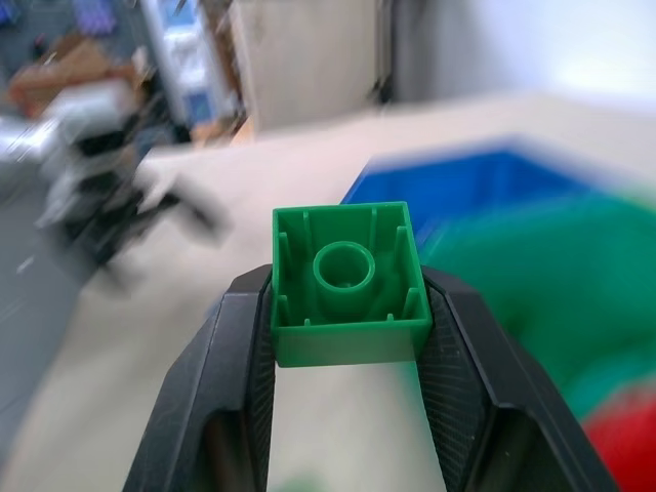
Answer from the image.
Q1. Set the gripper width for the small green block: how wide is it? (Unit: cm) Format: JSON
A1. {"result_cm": 3.1}

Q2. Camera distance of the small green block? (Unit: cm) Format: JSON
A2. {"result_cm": 8.8}

